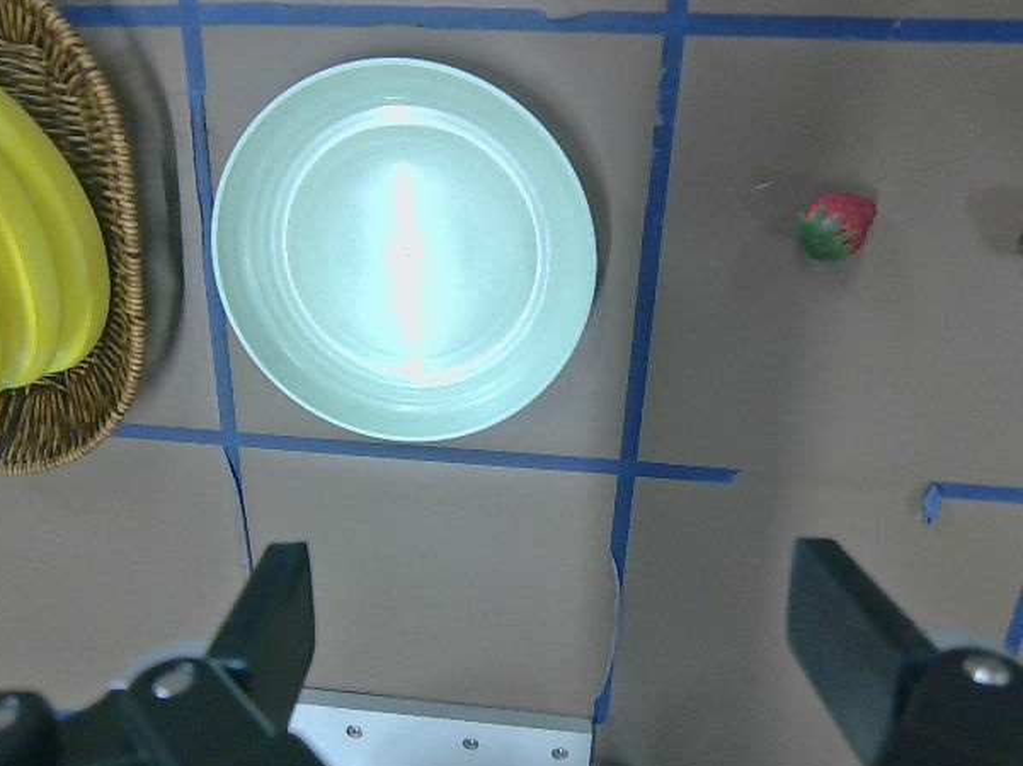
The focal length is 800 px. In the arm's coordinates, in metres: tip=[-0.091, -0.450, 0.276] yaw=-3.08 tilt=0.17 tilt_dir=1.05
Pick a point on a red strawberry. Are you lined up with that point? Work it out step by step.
Red strawberry: at (836, 223)
Going straight down, the gripper lands at: (571, 267)
Offset right in the image ≈ 0.124 m
Offset up in the image ≈ 0.023 m
Image right, in the arm's axes = (cos(yaw), sin(yaw)) = (cos(-3.08), sin(-3.08)) = (-0.998, -0.062)
Image up, in the arm's axes = (-sin(yaw), cos(yaw)) = (0.062, -0.998)
Move = offset right · image right + offset up · image up = 0.124 · (-0.998, -0.062) + 0.023 · (0.062, -0.998) = (-0.122, -0.031) m
Target = tip + move = (-0.091, -0.450) + (-0.122, -0.031) = (-0.213, -0.481) m
Distance to move = √((-0.122)² + (-0.031)²) = 0.126 m
Lined up (within 0.02 m)? 0.126 ≥ 0.02, so no
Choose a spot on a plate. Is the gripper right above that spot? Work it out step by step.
Plate: at (404, 235)
Going straight down, the gripper lands at: (571, 267)
Offset right in the image ≈ -0.087 m
Offset up in the image ≈ 0.014 m
Image right, in the arm's axes = (cos(yaw), sin(yaw)) = (cos(-3.08), sin(-3.08)) = (-0.998, -0.062)
Image up, in the arm's axes = (-sin(yaw), cos(yaw)) = (0.062, -0.998)
Move = offset right · image right + offset up · image up = -0.087 · (-0.998, -0.062) + 0.014 · (0.062, -0.998) = (0.088, -0.009) m
Target = tip + move = (-0.091, -0.450) + (0.088, -0.009) = (-0.003, -0.459) m
Distance to move = √(0.088² + (-0.009)²) = 0.088 m
Lined up (within 0.02 m)? 0.088 ≥ 0.02, so no
